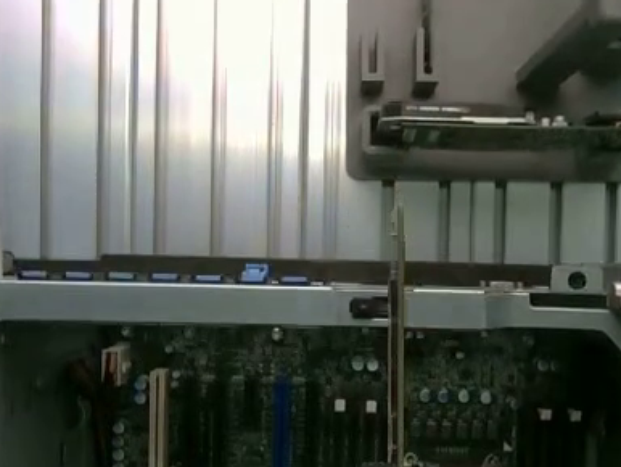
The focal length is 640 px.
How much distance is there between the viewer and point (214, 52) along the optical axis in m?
0.46

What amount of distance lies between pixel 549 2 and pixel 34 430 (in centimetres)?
42.2

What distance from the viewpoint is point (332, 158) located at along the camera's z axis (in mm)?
449

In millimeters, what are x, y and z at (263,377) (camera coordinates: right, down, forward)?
(-32, 97, 422)

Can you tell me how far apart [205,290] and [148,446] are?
18.7 cm

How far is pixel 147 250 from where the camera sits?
0.45 metres

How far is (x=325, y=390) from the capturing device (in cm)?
41.9

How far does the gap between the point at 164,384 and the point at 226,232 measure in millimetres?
110

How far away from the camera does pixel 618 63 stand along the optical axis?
0.43 metres

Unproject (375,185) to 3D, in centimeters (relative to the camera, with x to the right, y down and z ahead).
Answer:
(4.6, -3.2, 44.6)

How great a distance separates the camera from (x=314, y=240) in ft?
1.46

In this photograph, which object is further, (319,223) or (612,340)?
(319,223)

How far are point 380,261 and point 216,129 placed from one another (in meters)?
0.15

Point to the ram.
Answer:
(396, 334)

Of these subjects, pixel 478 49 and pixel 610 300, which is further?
pixel 478 49

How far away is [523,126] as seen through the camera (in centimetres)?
36.3

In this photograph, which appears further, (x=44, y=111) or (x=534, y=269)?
(x=44, y=111)

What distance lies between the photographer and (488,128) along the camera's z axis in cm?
36.6

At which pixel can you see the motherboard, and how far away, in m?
(251, 433), 0.420 m
